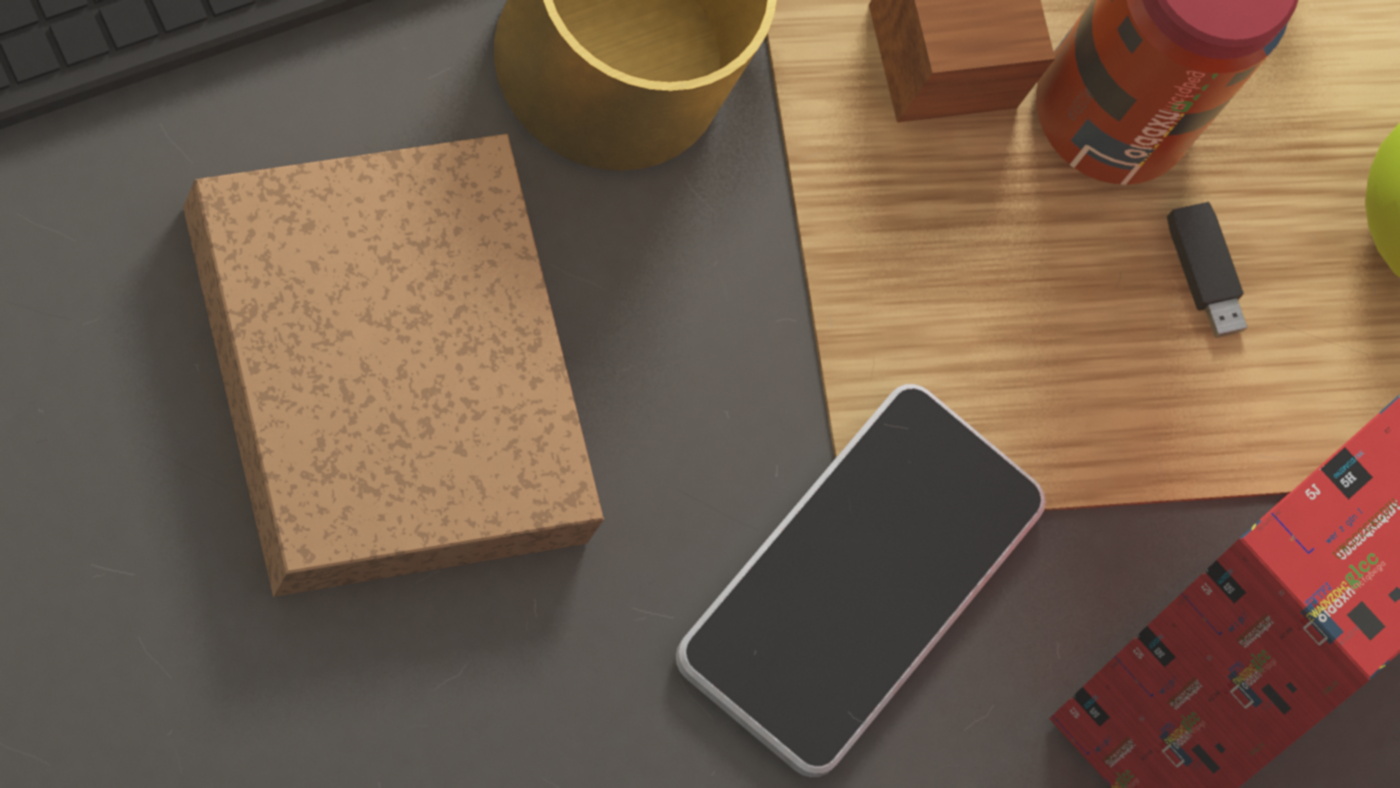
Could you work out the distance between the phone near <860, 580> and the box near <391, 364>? 18 centimetres.
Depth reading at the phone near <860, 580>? 195 centimetres.
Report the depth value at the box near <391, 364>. 192 centimetres.
